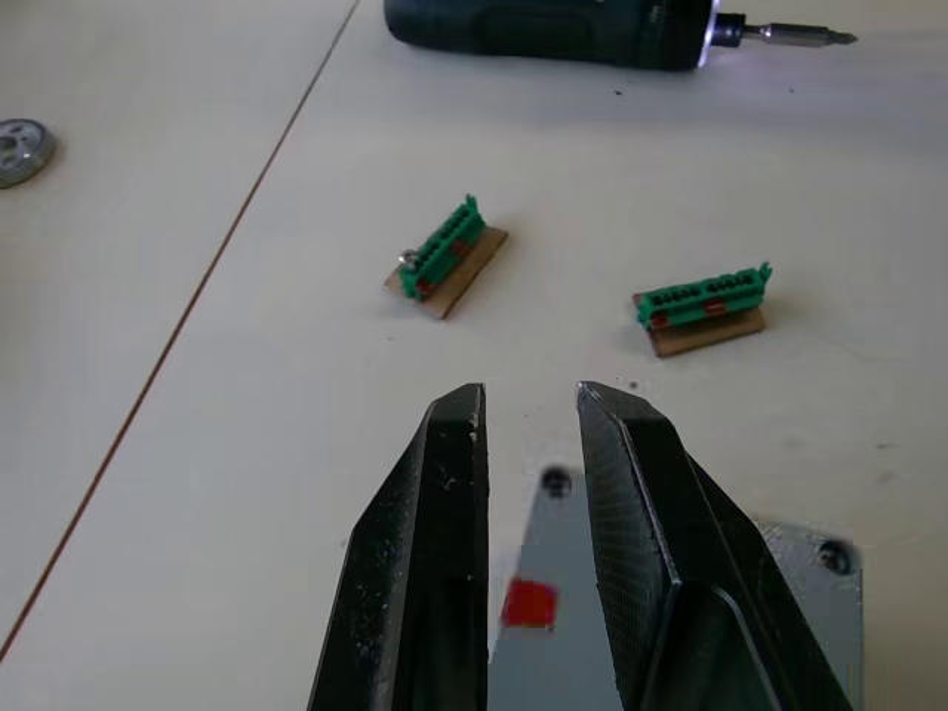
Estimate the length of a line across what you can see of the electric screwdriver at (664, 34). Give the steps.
Actual size ~ 24.5 cm
Edge pixels: (394, 34), (852, 34)
Size in the image = 852 - 394 = 458 px
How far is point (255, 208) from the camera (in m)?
0.278
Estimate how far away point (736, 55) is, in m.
0.310
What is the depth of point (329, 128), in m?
0.304
